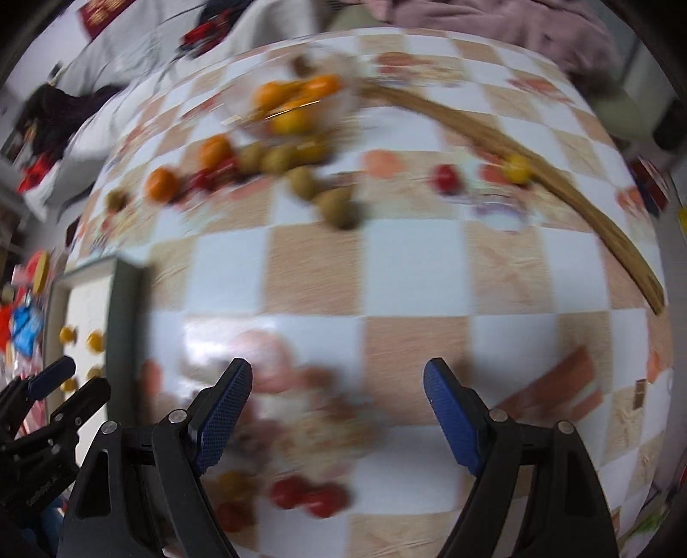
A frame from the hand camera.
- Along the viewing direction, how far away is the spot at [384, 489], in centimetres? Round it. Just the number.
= 12
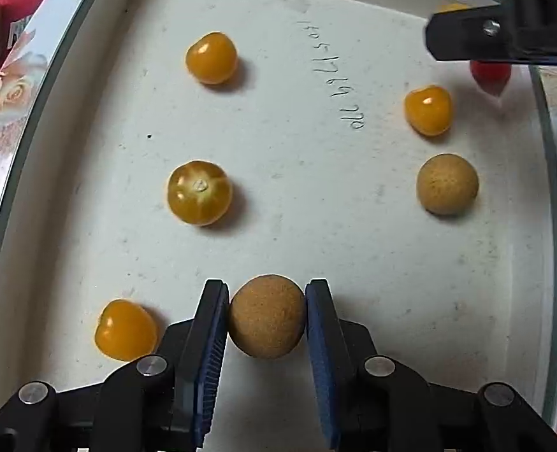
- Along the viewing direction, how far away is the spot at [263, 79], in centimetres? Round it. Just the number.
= 16
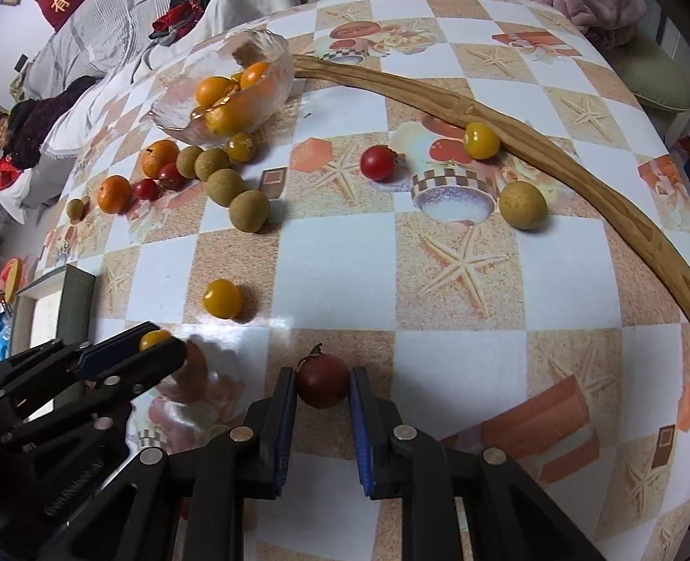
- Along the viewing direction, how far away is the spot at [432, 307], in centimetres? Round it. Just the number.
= 14
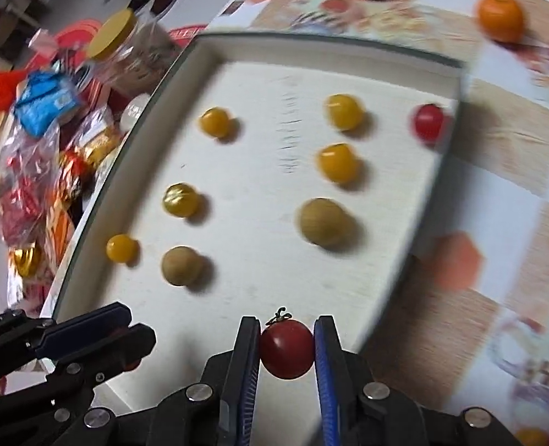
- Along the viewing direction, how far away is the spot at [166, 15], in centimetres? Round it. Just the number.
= 145
